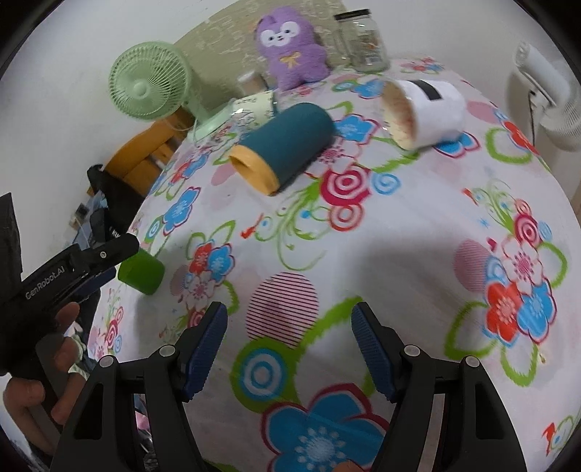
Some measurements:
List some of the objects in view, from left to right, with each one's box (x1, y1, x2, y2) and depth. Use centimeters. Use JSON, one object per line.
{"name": "black bag", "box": [87, 164, 145, 234], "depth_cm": 81.1}
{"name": "wooden chair", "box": [105, 108, 193, 196], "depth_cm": 73.6}
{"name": "white cup", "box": [232, 90, 277, 131], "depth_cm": 28.2}
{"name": "dark teal cylinder", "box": [239, 103, 336, 187], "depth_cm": 19.5}
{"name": "white cup", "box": [382, 80, 467, 150], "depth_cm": 12.6}

